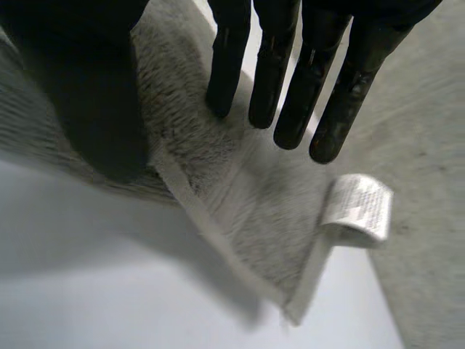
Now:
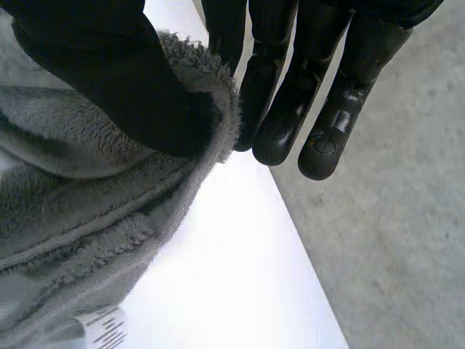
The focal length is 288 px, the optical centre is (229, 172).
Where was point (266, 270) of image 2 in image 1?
[339, 293]
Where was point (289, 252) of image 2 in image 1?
[363, 283]
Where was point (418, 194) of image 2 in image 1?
out of view
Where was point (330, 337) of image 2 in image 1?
out of view
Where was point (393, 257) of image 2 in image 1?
out of view
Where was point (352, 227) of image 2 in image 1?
[451, 267]
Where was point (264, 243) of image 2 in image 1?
[336, 261]
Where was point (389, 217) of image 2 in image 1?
out of view
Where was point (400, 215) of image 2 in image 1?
out of view
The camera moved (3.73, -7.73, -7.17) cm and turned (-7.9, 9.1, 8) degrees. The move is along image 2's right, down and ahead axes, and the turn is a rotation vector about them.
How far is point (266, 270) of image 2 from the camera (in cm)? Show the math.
In image 1: (339, 293)
Lens distortion: small
With the camera's turn undone = (339, 293) rotated by (7.9, -9.1, -8) degrees = (297, 232)
Disparity in y = 232 − 270 = -38 px
Pixels from centre = 232 − 172 = 60 px
Depth = (focal length × move down − pixels from centre × move ahead) ÷ disparity = (288 × (-7.73) − 60 × (-7.17)) ÷ (-38) = (-2226.24 − (-430.2)) ÷ (-38) = -1796.04 ÷ (-38) = 47.3 cm
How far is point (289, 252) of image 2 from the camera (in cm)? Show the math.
In image 1: (363, 283)
Lens distortion: small
With the camera's turn undone = (363, 283) rotated by (7.9, -9.1, -8) degrees = (317, 220)
Disparity in y = 220 − 252 = -32 px
Pixels from centre = 220 − 172 = 48 px
Depth = (focal length × move down − pixels from centre × move ahead) ÷ disparity = (288 × (-7.73) − 48 × (-7.17)) ÷ (-32) = (-2226.24 − (-344.16)) ÷ (-32) = -1882.08 ÷ (-32) = 58.8 cm
